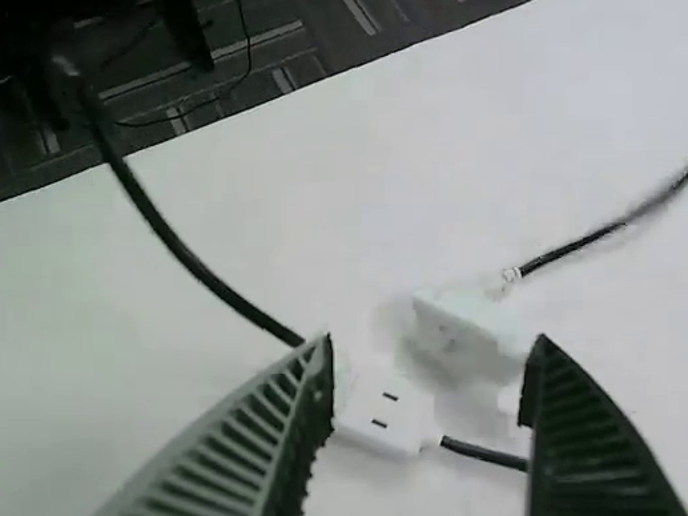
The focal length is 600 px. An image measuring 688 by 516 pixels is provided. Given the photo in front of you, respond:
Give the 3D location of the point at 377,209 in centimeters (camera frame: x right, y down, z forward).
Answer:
(1.5, -2.2, 27.5)

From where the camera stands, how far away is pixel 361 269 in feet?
0.870

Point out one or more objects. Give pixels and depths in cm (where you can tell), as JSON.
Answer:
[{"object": "outlet socket", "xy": [381, 414], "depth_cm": 23.8}, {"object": "white connector", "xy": [466, 321], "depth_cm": 23.5}, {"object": "thin black lead", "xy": [479, 454], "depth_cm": 23.8}, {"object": "thick black cable", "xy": [164, 226]}]

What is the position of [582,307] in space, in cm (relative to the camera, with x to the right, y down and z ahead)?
(10.0, 2.1, 25.5)

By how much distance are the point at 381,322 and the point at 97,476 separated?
0.417 ft

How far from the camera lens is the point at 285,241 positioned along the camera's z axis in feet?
0.882

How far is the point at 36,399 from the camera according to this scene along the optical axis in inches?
9.94

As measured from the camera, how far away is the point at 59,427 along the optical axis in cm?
24.9

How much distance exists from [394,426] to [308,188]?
0.112 meters

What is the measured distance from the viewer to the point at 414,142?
285 millimetres

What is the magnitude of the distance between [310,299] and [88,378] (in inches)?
3.81

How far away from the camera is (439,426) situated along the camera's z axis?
0.243m

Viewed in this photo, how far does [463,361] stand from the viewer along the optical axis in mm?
247

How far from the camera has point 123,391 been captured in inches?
9.97

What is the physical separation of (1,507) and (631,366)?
254 millimetres
